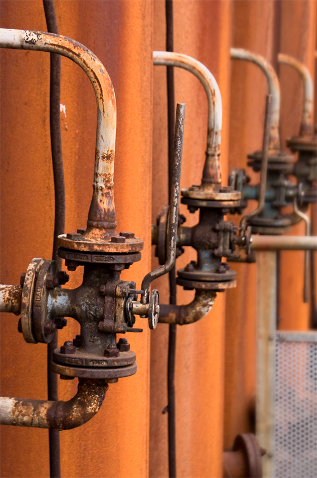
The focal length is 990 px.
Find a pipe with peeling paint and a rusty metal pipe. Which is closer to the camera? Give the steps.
Pipe with peeling paint: pixel (213, 109), depth ≈ 249.4 cm
Rusty metal pipe: pixel (172, 207), depth ≈ 211.6 cm
Depths: 211.6 < 249.4
Closer: rusty metal pipe
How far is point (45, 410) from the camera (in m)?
2.096
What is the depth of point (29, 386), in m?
2.364
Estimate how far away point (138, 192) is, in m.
2.469
